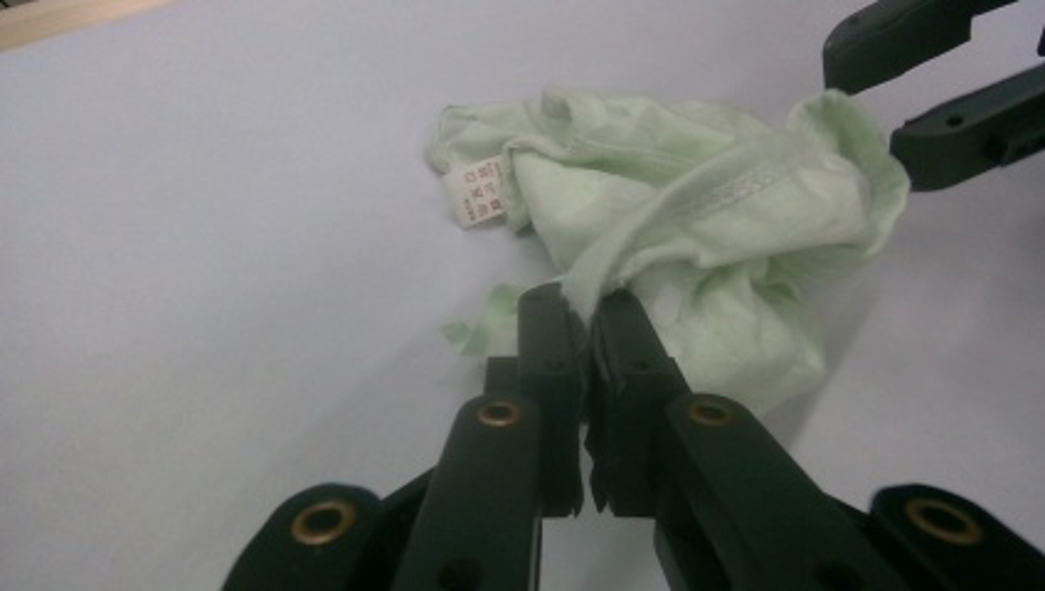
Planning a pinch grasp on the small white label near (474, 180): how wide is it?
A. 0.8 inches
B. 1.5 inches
A
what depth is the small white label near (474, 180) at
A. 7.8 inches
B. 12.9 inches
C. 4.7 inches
A
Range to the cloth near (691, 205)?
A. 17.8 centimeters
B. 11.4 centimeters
B
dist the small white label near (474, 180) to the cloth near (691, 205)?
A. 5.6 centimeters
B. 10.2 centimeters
B
